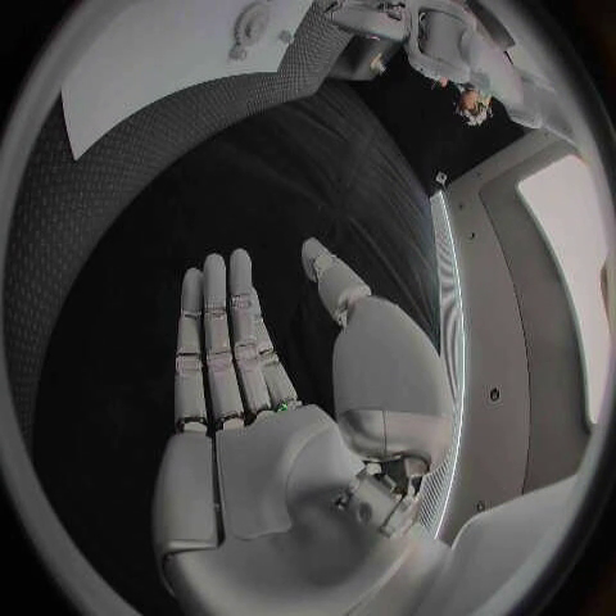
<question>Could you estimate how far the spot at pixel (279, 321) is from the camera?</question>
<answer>The depth is 23.4 inches.</answer>
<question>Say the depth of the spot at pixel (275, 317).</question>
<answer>I'd estimate 23.2 inches.</answer>
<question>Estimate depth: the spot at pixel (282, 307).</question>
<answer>I'd estimate 24.1 inches.</answer>
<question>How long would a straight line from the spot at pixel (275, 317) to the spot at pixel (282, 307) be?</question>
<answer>Straight line: 1.7 inches.</answer>
